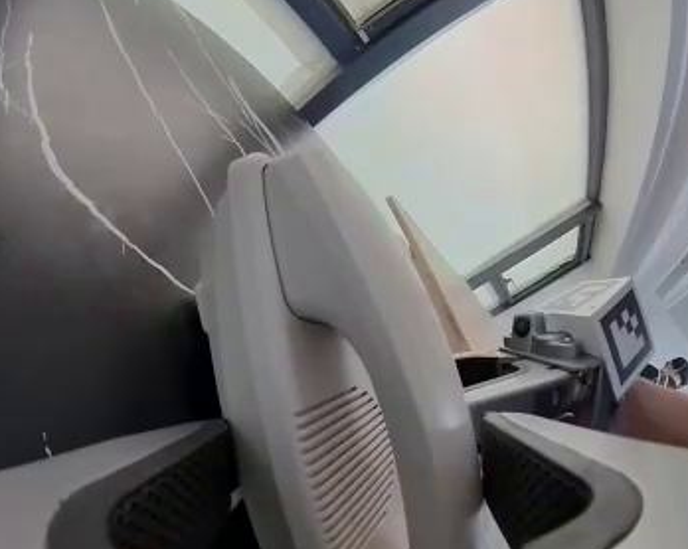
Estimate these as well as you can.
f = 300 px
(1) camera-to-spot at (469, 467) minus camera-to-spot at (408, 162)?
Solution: About -1.025 m.
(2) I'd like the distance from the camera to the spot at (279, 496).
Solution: The camera is 0.070 m from the spot at (279, 496).
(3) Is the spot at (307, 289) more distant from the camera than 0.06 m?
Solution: yes
